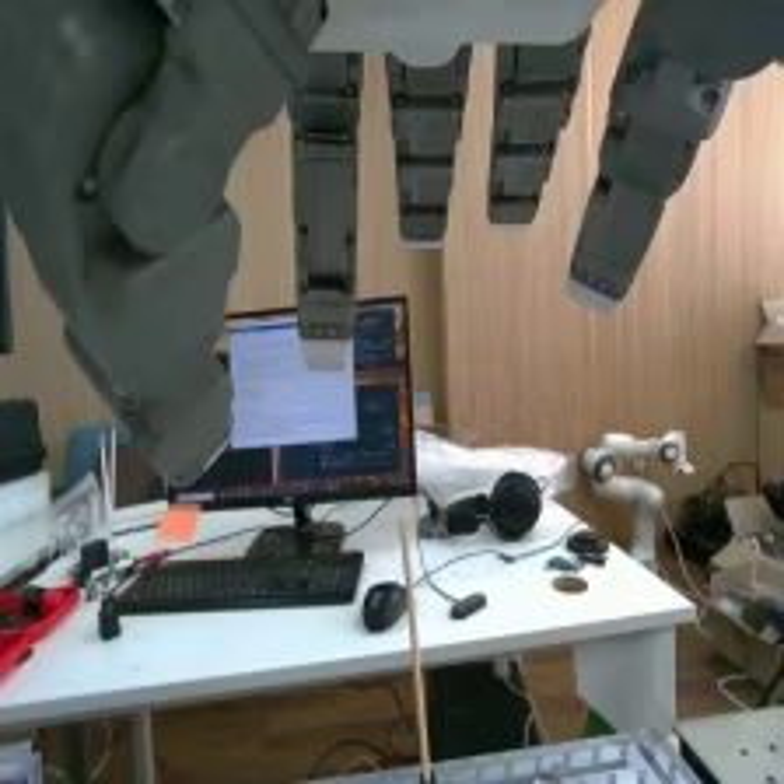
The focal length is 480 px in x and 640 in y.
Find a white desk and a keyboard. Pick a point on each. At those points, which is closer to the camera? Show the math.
White desk: at (523, 614), depth ≈ 73.4 cm
Keyboard: at (239, 582), depth ≈ 86.3 cm
Comparison: 73.4 < 86.3
Closer: white desk
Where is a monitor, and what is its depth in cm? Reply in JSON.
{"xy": [295, 411], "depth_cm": 102.5}
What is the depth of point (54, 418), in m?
2.439
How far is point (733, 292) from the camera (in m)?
2.723
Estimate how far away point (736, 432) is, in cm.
277.7
